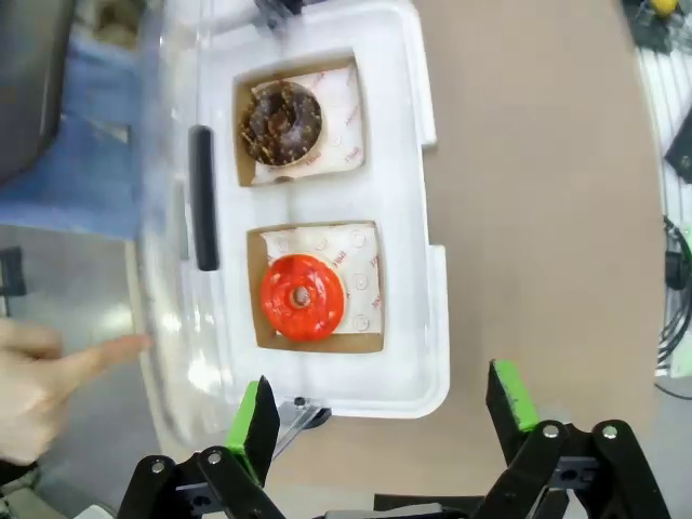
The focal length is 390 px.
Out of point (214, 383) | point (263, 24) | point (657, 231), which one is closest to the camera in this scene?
point (657, 231)

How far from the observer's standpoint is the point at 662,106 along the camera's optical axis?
0.41 m

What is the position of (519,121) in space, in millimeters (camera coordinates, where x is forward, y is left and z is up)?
(356, -178, 146)

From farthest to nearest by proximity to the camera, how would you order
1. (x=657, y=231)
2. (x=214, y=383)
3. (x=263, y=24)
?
1. (x=214, y=383)
2. (x=263, y=24)
3. (x=657, y=231)

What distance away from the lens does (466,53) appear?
36.2 centimetres

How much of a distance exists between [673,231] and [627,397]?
0.832 feet

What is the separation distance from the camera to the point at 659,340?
33.3 centimetres

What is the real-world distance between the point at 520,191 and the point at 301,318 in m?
0.26

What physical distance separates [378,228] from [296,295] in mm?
109

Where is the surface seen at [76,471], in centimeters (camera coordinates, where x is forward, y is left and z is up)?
(213.8, 200.9, -154.7)

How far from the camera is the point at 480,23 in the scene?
35.3cm

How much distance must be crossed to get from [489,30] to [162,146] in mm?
412

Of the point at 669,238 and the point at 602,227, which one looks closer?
the point at 602,227

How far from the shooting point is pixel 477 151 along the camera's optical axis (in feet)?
1.22

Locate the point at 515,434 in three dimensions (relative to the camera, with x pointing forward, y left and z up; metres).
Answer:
(0.102, -0.051, -0.050)

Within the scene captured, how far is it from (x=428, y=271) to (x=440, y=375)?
0.345 ft

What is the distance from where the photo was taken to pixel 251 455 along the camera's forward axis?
0.11 m

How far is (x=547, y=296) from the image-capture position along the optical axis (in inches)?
14.40

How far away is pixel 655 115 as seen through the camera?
0.42 m

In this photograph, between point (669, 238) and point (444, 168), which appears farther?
point (669, 238)

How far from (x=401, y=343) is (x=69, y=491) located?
11.355 ft

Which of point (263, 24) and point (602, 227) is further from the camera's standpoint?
point (263, 24)

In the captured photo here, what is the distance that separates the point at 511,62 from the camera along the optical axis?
1.148 feet
